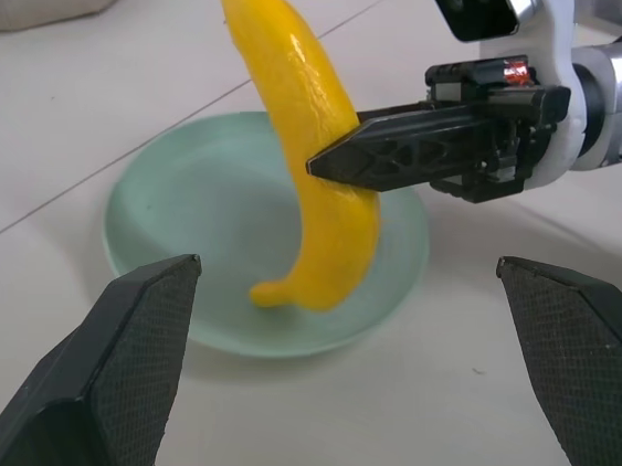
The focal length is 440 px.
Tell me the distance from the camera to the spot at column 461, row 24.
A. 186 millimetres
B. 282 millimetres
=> A
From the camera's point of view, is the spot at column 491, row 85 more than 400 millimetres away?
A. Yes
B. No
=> B
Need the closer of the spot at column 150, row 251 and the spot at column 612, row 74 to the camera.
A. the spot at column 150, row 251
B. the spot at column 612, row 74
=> B
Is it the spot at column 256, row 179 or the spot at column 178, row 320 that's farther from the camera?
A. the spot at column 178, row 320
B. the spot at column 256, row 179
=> B
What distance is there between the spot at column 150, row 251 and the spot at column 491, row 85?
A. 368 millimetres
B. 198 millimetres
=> B
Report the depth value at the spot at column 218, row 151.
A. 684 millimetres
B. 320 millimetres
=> B
